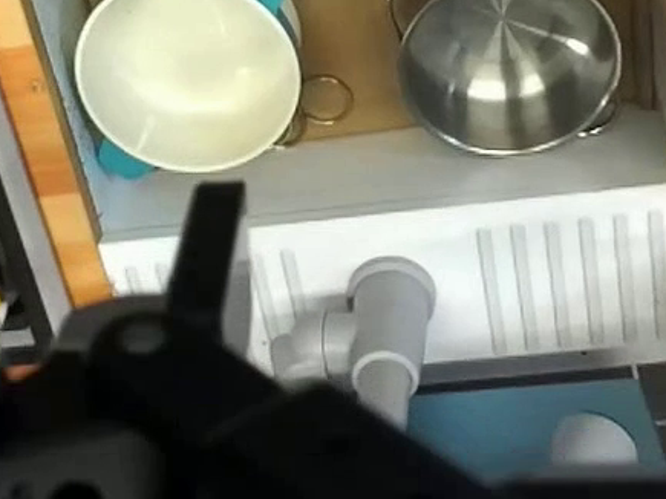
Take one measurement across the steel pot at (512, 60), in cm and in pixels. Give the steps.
Physical size ≈ 12.0 cm
Edges: (398, 63), (616, 29)
Size in the image = √((616 − 398)² + (63 − 29)²) = 221 px
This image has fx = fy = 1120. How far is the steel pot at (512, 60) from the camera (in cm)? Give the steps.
Distance from the camera = focal length × physical size ÷ size in the image = 1120 × 12.0 ÷ 221 = 60.8 cm
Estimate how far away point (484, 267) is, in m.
0.62
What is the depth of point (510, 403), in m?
0.59
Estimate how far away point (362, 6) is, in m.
0.66
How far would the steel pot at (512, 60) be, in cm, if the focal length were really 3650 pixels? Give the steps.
Distance from the camera = focal length × physical size ÷ size in the image = 3650 × 12.0 ÷ 221 = 198.2 cm
